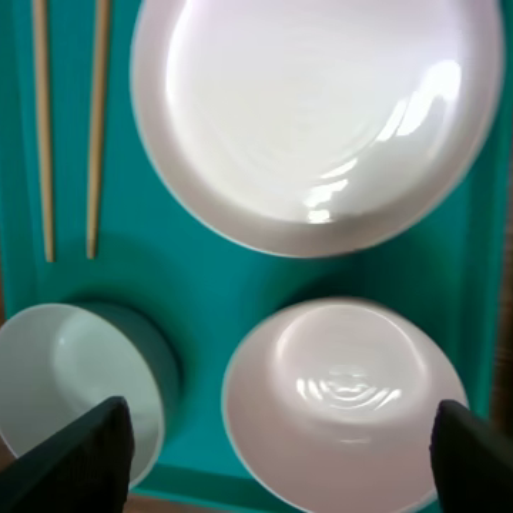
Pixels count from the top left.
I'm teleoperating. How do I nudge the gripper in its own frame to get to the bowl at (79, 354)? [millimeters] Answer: 137 millimeters left, then 120 millimeters down, then 183 millimeters forward.
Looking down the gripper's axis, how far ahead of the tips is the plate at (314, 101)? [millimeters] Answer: Approximately 188 millimeters.
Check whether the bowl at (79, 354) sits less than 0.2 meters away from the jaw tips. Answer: No.
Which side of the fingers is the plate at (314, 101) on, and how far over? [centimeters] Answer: 1.7 centimeters right.
